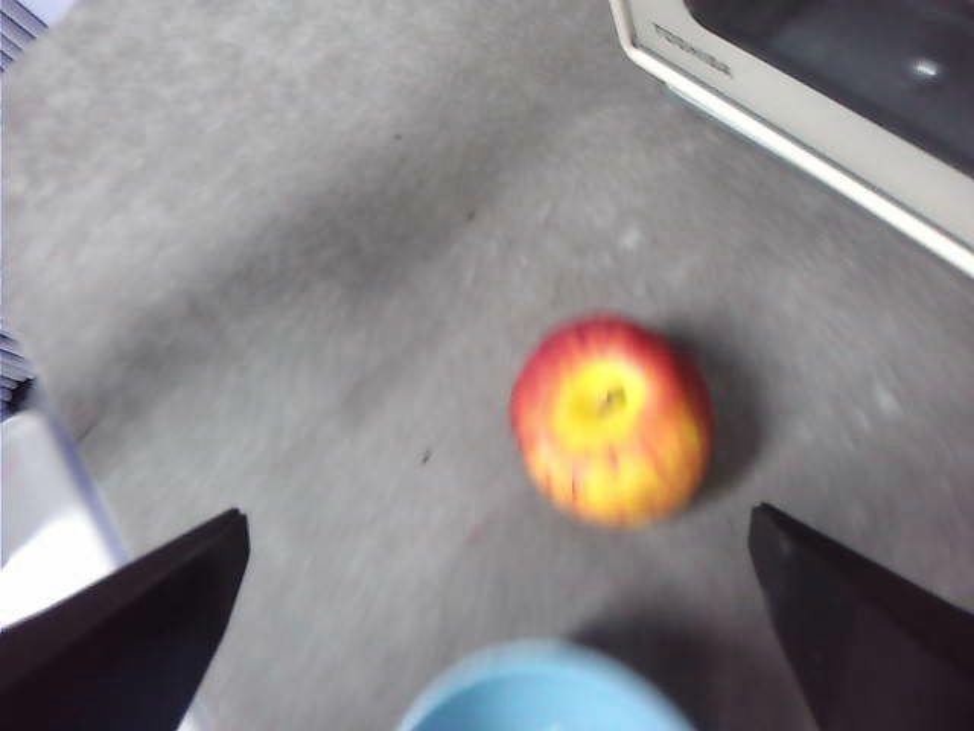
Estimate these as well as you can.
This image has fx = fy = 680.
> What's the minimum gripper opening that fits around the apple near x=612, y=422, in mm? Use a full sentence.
A gripper closing on the apple near x=612, y=422 needs an opening of about 72 millimetres.
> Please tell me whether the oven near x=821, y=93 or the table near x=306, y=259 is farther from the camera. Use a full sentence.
Between the table near x=306, y=259 and the oven near x=821, y=93, the one that lies farther from the camera is the table.
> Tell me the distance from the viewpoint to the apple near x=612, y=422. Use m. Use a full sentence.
The estimated depth of the apple near x=612, y=422 from the camera is 0.229 metres.
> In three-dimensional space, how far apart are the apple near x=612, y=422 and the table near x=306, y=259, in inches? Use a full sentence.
The distance separating the apple near x=612, y=422 and the table near x=306, y=259 is roughly 8.7 inches.
